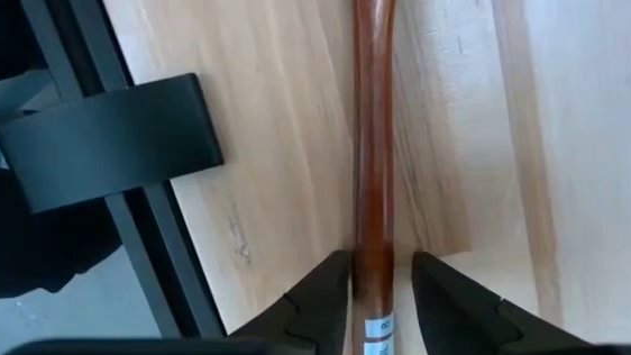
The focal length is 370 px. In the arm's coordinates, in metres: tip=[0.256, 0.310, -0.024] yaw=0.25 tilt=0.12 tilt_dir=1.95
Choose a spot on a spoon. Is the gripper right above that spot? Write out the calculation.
Spoon: pixel (371, 169)
Going straight down, the gripper lands at: (382, 265)
Offset right in the image ≈ -0.005 m
Offset up in the image ≈ 0.032 m
Image right, in the arm's axes = (cos(yaw), sin(yaw)) = (cos(0.25), sin(0.25)) = (0.969, 0.247)
Image up, in the arm's axes = (-sin(yaw), cos(yaw)) = (-0.247, 0.969)
Move = offset right × image right + offset up × image up = -0.005 × (0.969, 0.247) + 0.032 × (-0.247, 0.969) = (-0.013, 0.030) m
Goal = tip + move = (0.256, 0.310) + (-0.013, 0.030) = (0.243, 0.340) m
Distance to move = √((-0.013)² + 0.030²) = 0.033 m
Lined up (within 0.02 m)? 0.033 ≥ 0.02, so no
